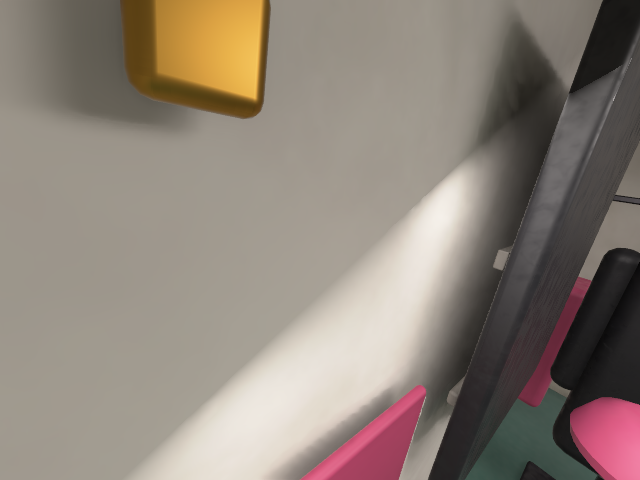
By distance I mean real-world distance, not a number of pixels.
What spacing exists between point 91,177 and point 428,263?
63.5 cm

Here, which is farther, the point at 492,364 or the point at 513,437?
the point at 513,437

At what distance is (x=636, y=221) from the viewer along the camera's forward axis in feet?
7.234

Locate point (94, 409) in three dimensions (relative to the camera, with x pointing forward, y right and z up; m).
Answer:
(0.275, -0.224, -0.168)

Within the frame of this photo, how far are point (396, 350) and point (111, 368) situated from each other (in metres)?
0.607

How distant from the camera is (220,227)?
30.0cm

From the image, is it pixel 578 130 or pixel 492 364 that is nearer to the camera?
pixel 578 130

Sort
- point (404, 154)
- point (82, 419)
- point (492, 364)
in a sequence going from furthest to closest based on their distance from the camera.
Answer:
point (492, 364) → point (404, 154) → point (82, 419)

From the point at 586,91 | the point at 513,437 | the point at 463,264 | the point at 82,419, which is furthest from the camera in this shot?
the point at 513,437

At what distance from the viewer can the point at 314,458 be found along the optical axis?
603 mm

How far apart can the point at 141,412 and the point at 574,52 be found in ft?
4.524

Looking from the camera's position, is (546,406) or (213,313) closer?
(213,313)

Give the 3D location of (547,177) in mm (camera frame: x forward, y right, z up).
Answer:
(556, 457, 125)

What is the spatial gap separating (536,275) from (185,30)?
71.4cm

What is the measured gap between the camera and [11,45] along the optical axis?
174 millimetres

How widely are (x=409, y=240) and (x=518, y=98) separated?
19.52 inches

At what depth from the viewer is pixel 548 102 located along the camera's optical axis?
0.856 metres

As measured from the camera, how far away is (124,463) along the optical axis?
0.314 m

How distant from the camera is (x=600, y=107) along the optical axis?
0.494m

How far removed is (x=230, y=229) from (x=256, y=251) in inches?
1.81

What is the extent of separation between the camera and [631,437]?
667mm

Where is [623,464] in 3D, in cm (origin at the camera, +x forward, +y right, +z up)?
(65.0, 71.2, -52.6)

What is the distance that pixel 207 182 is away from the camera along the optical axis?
0.906 ft
